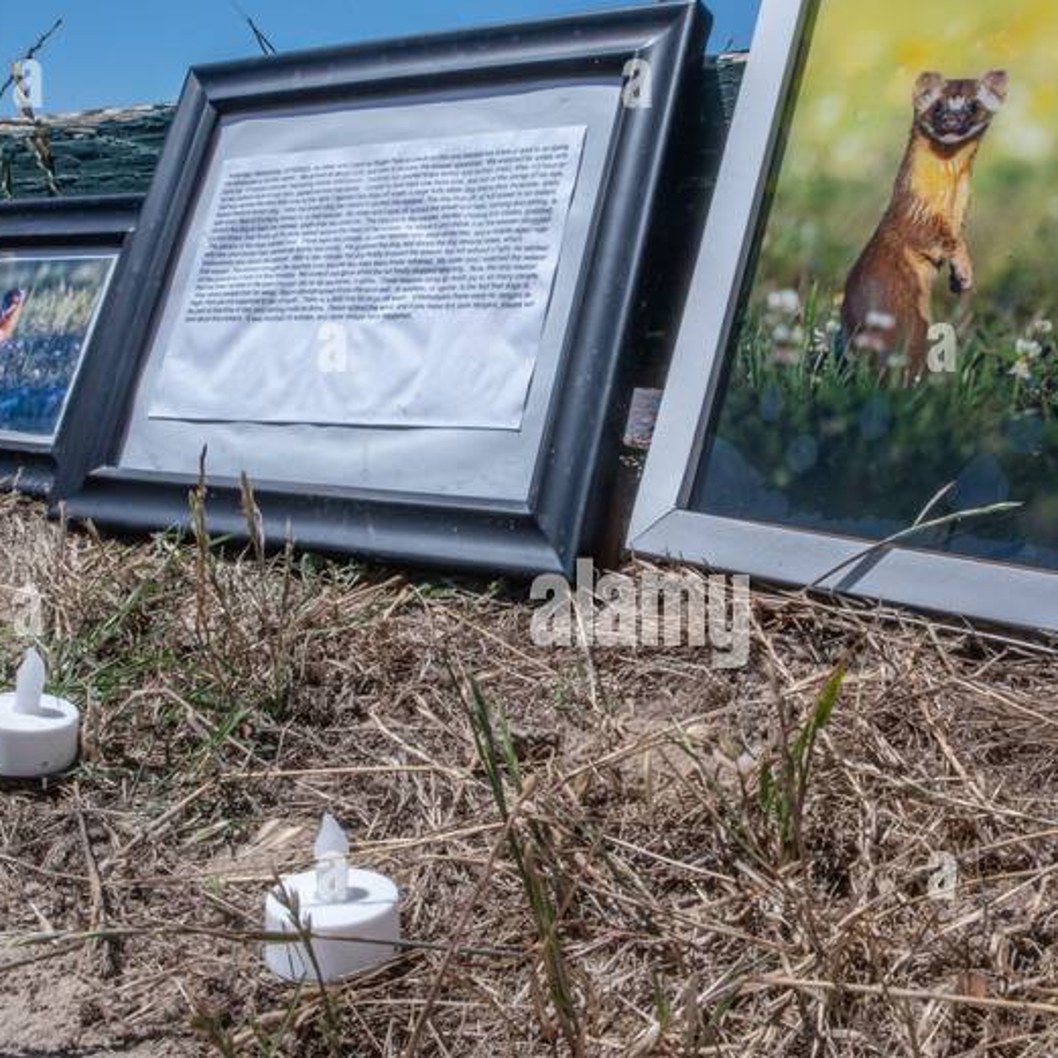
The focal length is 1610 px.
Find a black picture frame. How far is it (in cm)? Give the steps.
Location: (579, 350)
Opposite edges: (100, 529), (707, 21)
Apparent size = sqrt((707 - 100)**2 + (529 - 21)**2) = 792 px
Actual size ~ 27.5 cm
Distance from the camera = focal length * actual size / apparent size = 1610 * 27.5 / 792 = 55.9 cm
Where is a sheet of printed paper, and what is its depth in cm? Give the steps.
Location: (368, 285)
Opposite edges: (147, 364), (563, 218)
Apparent size = sqrt((563 - 147)**2 + (364 - 218)**2) = 441 px
Actual size ~ 16.3 cm
Distance from the camera = focal length * actual size / apparent size = 1610 * 16.3 / 441 = 59.5 cm
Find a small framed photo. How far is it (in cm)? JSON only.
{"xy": [1036, 248], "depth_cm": 49.0}
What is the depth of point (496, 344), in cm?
55.2
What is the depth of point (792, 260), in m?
0.527
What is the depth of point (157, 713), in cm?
47.2
